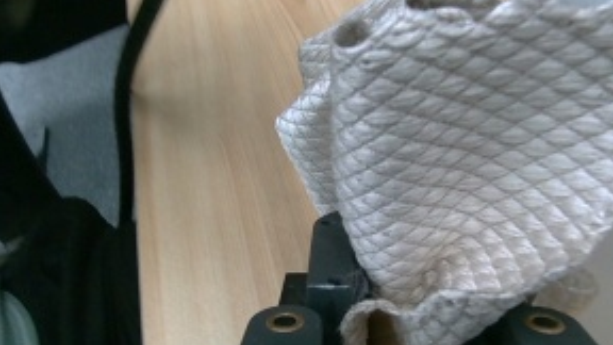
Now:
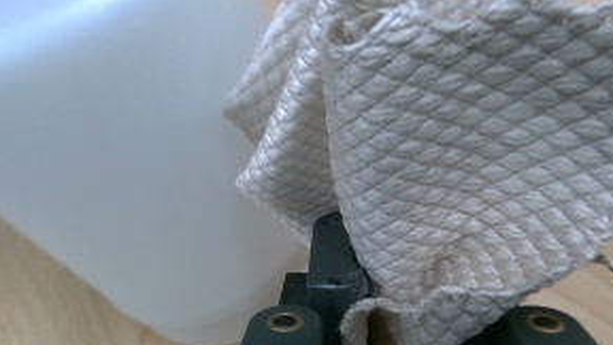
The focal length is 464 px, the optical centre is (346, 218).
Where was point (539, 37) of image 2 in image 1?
moved
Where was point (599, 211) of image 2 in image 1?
moved
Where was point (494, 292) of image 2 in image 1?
moved
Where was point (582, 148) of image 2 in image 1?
moved
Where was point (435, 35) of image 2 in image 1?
moved
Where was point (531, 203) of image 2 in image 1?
moved
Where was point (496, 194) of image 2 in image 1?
moved
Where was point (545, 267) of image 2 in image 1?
moved
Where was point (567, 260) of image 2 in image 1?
moved
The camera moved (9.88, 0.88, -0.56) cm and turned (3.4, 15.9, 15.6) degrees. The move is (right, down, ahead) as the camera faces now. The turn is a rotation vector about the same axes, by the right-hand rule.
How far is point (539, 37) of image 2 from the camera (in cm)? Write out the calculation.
Match in image 1: it moved, so can't triangulate
Depth by eye ≈ 5.1 cm
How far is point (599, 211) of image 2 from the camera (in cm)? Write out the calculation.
Match in image 1: it moved, so can't triangulate
Depth by eye ≈ 6.0 cm
